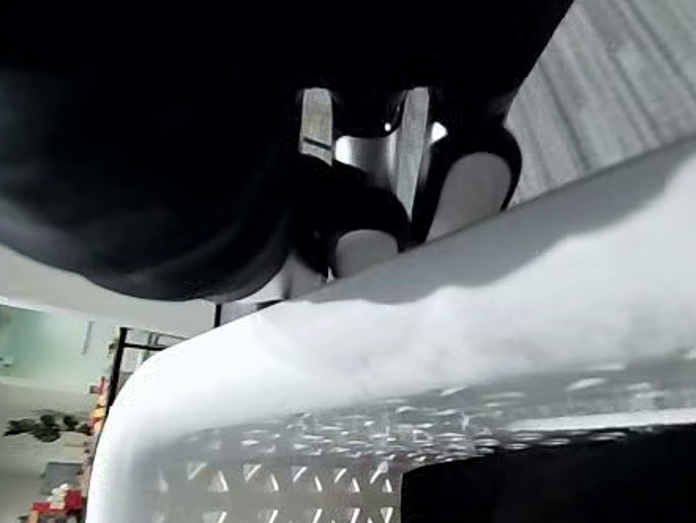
* **distance from camera to the spot at 625,94:** 0.79 m
* **the spot at 589,139 depth (from camera):** 0.84 m
* **depth of the spot at 613,139:** 0.80 m
* **camera-nearest of the spot at 242,484 and the spot at 205,389:** The spot at 205,389
* **measured depth of the spot at 248,266:** 0.08 m
